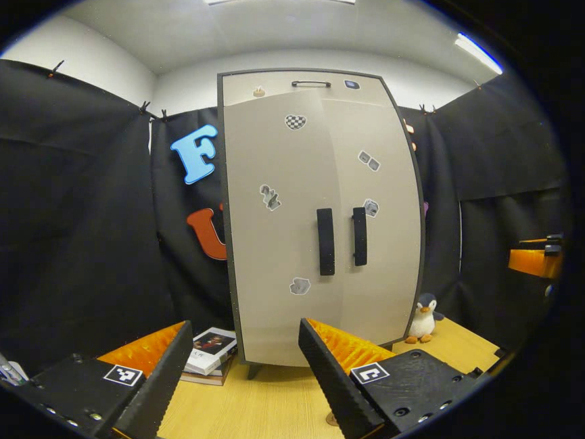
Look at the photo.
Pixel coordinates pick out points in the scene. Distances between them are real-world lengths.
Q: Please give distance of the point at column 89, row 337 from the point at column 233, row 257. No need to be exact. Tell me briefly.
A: Best guess: 70 centimeters.
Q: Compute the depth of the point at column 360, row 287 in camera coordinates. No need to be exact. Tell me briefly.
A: 46 centimeters.
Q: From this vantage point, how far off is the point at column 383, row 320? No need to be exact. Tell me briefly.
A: 49 centimeters or so.
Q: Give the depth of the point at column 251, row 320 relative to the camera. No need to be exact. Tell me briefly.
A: Depth: 47 centimeters.
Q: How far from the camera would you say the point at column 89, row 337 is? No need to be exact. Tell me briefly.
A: Roughly 40 centimeters from the viewpoint.
